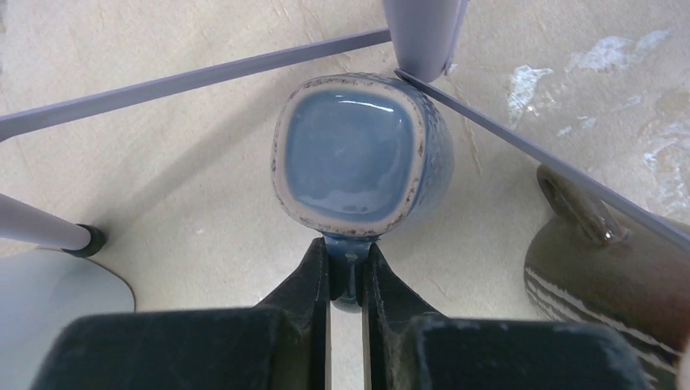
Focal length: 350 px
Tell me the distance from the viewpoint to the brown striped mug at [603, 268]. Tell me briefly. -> The camera is 118 millimeters from the brown striped mug at [603, 268].
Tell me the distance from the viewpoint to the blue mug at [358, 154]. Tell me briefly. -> The camera is 94 millimeters from the blue mug at [358, 154].
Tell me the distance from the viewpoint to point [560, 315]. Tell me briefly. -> The camera is 137 millimeters from point [560, 315].
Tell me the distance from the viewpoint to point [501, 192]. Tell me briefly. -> The camera is 170 millimeters from point [501, 192].
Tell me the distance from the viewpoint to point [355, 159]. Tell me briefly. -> The camera is 94 millimeters from point [355, 159].
